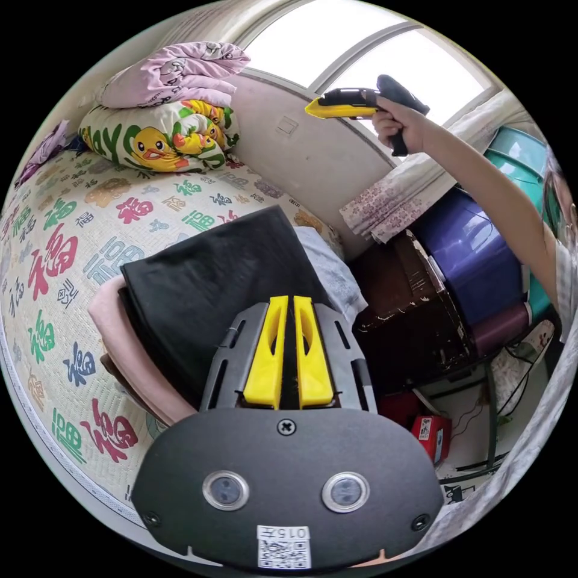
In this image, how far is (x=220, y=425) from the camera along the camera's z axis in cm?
4.4

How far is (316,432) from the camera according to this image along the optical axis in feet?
0.142

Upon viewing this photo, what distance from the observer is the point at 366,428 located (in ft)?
0.140

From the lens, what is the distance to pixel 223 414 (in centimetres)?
4.7

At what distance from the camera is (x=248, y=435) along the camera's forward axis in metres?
0.042
